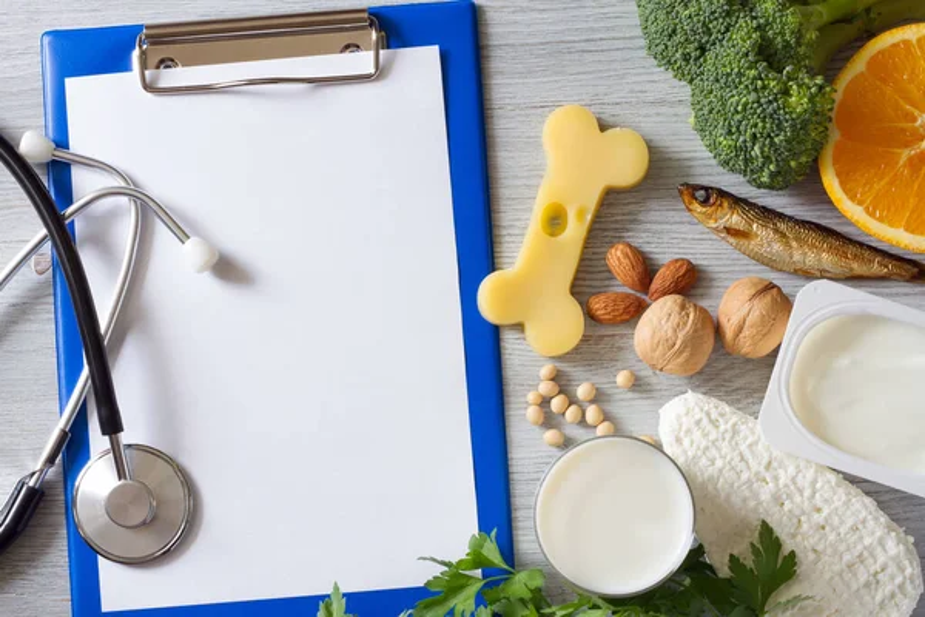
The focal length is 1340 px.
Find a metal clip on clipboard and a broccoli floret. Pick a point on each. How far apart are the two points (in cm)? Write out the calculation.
Metal clip on clipboard: at (258, 45), depth: about 53.3 cm
Broccoli floret: at (759, 113), depth: about 49.5 cm
Difference across the image: about 19.3 cm
Depth difference = 53.3 - 49.5 = 3.8 cm
Straight-line distance = sqrt(difference across the image^2 + depth difference^2) = sqrt(19.3^2 + 3.8^2) = 19.7 cm
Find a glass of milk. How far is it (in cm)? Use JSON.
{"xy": [614, 515], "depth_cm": 49.6}
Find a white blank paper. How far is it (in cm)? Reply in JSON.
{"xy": [289, 326], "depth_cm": 53.3}
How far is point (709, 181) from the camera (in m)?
0.534
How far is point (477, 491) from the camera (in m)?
0.531
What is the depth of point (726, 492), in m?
0.509
